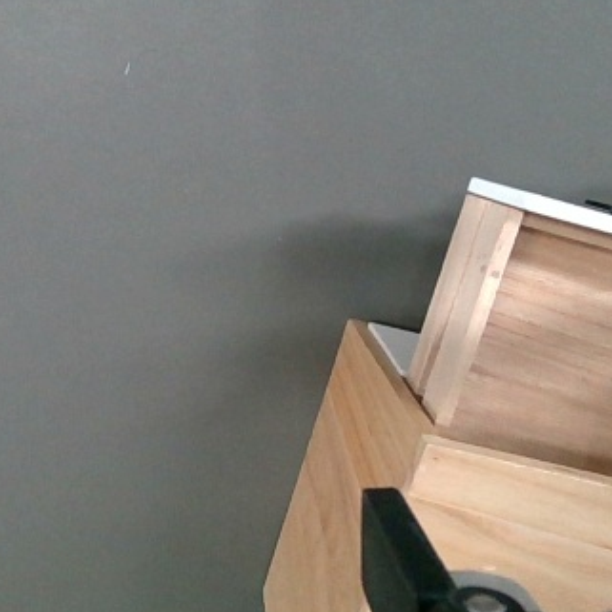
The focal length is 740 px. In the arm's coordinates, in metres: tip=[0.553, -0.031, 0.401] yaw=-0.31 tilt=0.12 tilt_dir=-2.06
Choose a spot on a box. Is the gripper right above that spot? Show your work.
Box: at (321, 538)
Going straight down, the gripper lands at: (194, 231)
Offset right in the picture ≈ 0.086 m
Offset up in the picture ≈ -0.198 m
Picture right, in the arm's axes = (cos(yaw), sin(yaw)) = (cos(-0.31), sin(-0.31)) = (0.952, -0.305)
Picture up, in the arm's axes = (-sin(yaw), cos(yaw)) = (0.305, 0.952)
Move = offset right × picture right + offset up × picture up = 0.086 × (0.952, -0.305) + (-0.198) × (0.305, 0.952) = (0.021, -0.215) m
Goal = tip + move = (0.553, -0.031) + (0.021, -0.215) = (0.574, -0.246) m
Distance to move = √(0.021² + (-0.215)²) = 0.216 m
Lined up (within 0.02 m)? 0.216 ≥ 0.02, so no
